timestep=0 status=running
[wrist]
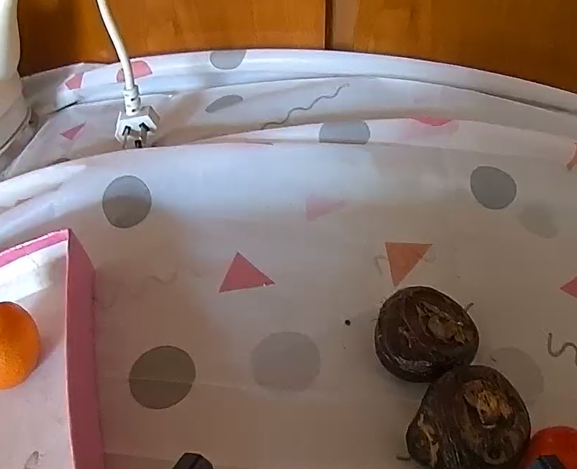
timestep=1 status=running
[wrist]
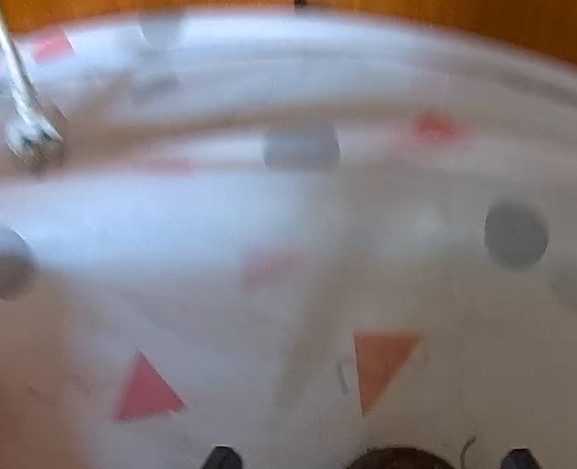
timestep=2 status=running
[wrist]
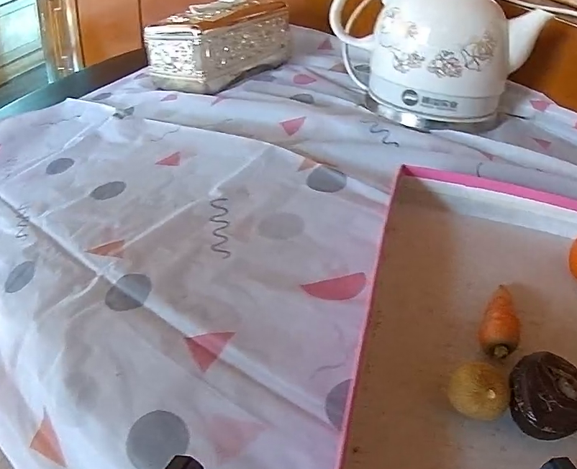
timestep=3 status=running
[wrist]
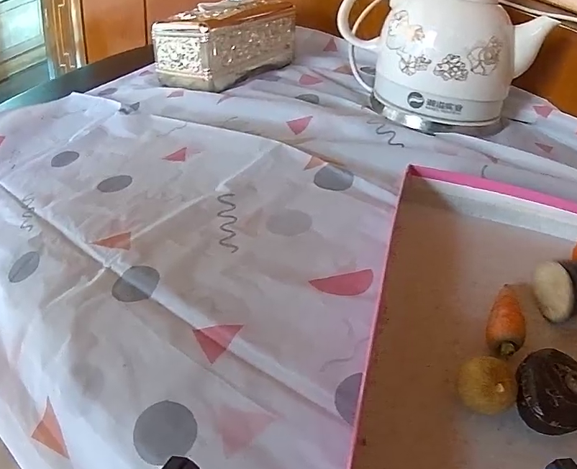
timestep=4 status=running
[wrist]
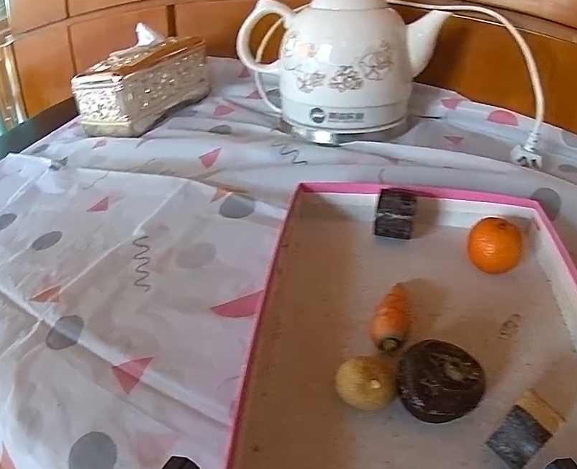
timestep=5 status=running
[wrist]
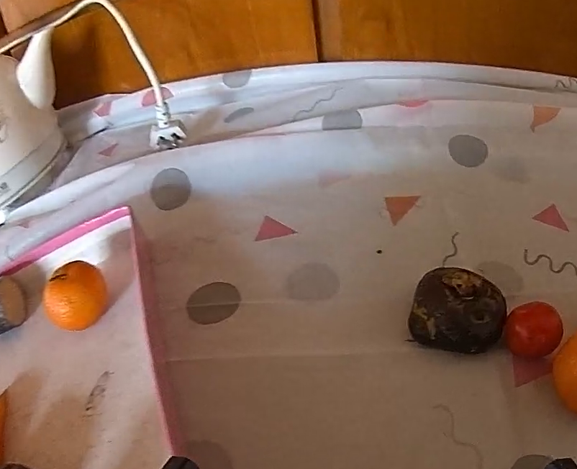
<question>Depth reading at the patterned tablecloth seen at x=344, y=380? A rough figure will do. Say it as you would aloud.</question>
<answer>Nineteen centimetres.</answer>
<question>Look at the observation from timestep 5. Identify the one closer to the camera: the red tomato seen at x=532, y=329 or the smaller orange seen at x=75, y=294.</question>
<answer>The red tomato.</answer>
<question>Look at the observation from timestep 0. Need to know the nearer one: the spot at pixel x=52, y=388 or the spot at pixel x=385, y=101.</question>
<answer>The spot at pixel x=52, y=388.</answer>
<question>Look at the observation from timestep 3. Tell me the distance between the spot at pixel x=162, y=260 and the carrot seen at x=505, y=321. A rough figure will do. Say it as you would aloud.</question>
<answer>Twenty-one centimetres.</answer>
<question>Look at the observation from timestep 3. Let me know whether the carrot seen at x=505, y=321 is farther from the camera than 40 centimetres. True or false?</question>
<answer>False.</answer>
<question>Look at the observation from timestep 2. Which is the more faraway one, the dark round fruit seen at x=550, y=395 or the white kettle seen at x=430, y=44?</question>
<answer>The white kettle.</answer>
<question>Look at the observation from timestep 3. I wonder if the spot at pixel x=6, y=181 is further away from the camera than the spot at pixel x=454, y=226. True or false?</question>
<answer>True.</answer>
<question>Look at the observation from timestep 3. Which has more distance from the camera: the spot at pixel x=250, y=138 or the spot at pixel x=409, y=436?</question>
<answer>The spot at pixel x=250, y=138.</answer>
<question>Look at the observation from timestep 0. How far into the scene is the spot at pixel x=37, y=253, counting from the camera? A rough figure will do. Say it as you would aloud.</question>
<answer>Twenty-one centimetres.</answer>
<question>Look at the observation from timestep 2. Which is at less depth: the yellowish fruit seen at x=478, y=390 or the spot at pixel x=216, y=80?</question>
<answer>The yellowish fruit seen at x=478, y=390.</answer>
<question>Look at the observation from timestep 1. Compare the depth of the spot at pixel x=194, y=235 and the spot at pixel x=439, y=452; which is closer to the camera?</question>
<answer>The spot at pixel x=439, y=452.</answer>
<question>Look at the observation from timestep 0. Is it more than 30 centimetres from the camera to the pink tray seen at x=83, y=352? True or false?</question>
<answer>False.</answer>
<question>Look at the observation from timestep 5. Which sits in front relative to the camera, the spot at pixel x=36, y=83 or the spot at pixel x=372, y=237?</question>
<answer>The spot at pixel x=372, y=237.</answer>
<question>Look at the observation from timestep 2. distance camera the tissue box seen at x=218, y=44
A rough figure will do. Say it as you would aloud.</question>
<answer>Fifty-two centimetres.</answer>
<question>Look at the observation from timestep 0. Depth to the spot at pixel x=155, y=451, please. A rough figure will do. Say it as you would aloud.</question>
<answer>Sixteen centimetres.</answer>
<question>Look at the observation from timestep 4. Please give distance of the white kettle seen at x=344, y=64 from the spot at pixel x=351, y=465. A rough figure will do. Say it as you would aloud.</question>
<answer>Thirty-eight centimetres.</answer>
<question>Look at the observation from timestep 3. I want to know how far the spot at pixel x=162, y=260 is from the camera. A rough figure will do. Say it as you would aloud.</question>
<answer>Twenty-eight centimetres.</answer>
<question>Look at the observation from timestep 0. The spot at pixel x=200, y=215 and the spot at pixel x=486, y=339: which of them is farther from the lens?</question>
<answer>The spot at pixel x=200, y=215.</answer>
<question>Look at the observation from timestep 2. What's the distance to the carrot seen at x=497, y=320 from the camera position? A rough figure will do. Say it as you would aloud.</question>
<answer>Twenty centimetres.</answer>
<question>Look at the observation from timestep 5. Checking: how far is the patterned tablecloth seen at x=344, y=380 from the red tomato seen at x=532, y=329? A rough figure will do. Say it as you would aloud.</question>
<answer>Nine centimetres.</answer>
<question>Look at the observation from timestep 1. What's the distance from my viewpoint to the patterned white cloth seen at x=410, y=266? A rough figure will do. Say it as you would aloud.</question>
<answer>Seventeen centimetres.</answer>
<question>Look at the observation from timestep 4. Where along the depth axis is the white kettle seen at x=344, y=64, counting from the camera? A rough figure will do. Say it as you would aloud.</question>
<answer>Forty-three centimetres.</answer>
